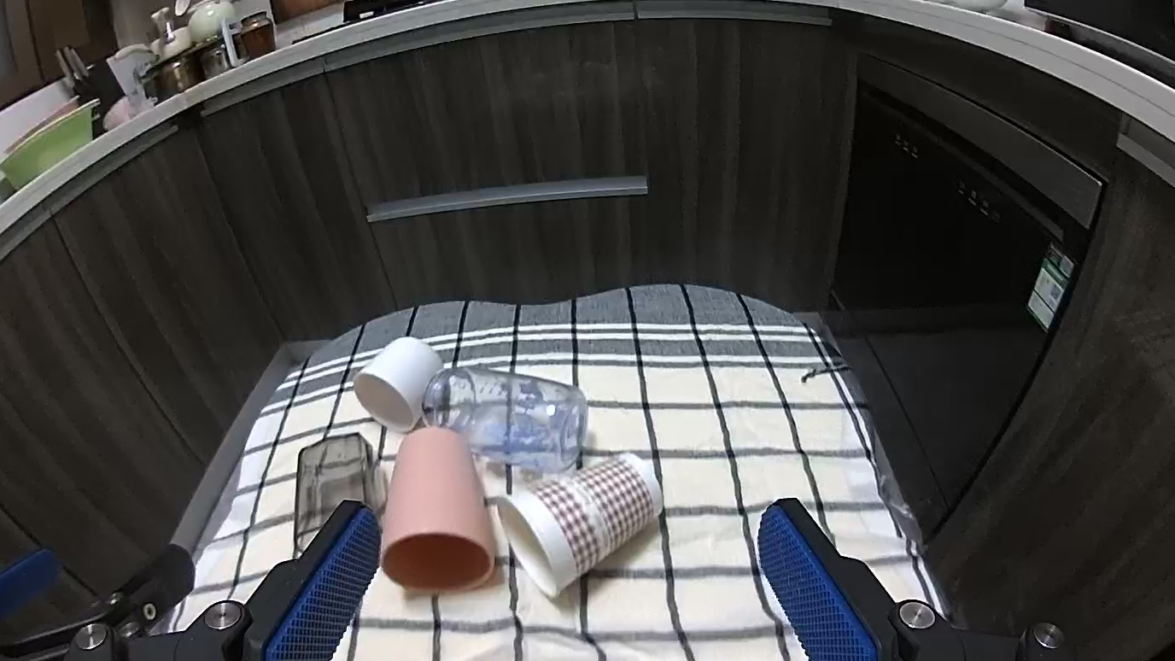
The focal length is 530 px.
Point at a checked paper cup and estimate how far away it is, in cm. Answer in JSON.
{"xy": [583, 519], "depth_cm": 30.6}
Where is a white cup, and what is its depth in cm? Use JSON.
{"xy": [400, 384], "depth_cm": 42.0}
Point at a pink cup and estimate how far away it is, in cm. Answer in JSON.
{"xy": [438, 515], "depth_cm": 30.4}
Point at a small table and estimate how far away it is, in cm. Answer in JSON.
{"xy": [733, 374], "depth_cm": 46.4}
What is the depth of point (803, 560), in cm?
9.0
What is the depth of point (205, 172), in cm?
93.8
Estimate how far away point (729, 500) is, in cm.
36.5
